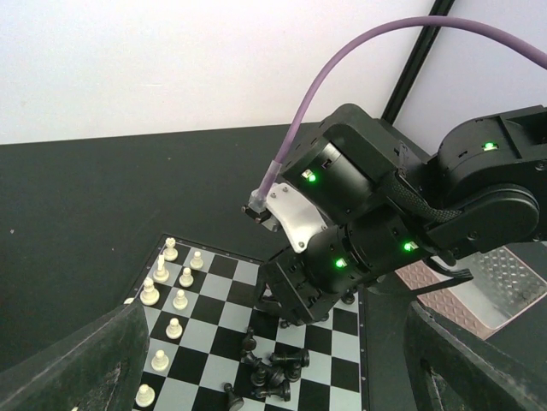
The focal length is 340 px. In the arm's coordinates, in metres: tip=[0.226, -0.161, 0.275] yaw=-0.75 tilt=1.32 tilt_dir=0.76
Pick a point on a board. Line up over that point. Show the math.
Board: at (219, 312)
Going straight down, the gripper lands: below the picture
Error right in the picture ~ -0.010 m
Error up in the picture ~ 0.155 m
Picture right, in the arm's axes = (cos(yaw), sin(yaw)) = (cos(-0.75), sin(-0.75)) = (0.732, -0.682)
Picture up, in the arm's axes = (-sin(yaw), cos(yaw)) = (0.682, 0.732)
Move = error right * picture right + error up * picture up = -0.010 * (0.732, -0.682) + 0.155 * (0.682, 0.732) = (0.098, 0.120) m
Goal = tip + move = (0.226, -0.161) + (0.098, 0.120) = (0.324, -0.041) m
Distance to move = sqrt(0.098**2 + 0.120**2) = 0.155 m
Lined up before the move (within 0.02 m)? 0.155 >= 0.02, so no
